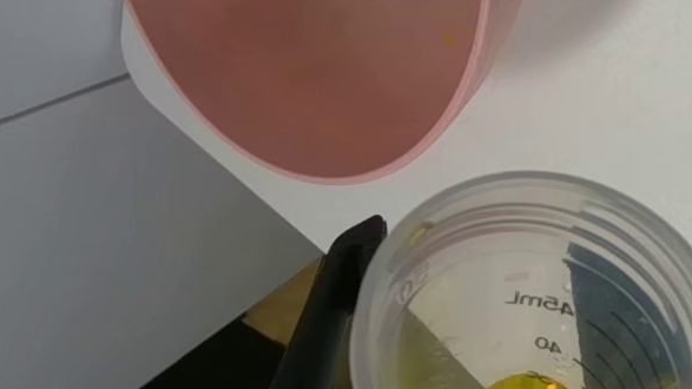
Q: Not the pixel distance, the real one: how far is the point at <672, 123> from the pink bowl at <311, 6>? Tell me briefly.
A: approx 14.2 centimetres
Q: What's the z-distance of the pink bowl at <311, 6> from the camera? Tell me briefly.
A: About 30.5 centimetres.
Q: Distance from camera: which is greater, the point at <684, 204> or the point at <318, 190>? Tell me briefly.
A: The more distant is the point at <318, 190>.
